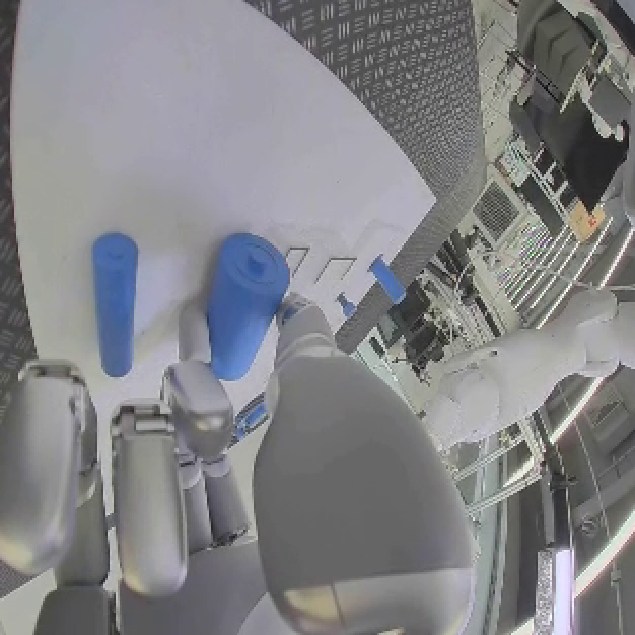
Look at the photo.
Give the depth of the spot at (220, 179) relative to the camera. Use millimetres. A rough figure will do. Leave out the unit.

92

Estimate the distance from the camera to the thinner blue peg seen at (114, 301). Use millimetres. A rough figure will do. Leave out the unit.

67

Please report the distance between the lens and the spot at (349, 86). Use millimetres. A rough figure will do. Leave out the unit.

112

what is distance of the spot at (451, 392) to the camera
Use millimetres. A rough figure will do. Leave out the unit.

359

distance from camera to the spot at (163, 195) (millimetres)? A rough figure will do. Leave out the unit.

78

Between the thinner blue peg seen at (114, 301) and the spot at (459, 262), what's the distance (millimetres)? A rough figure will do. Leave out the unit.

839

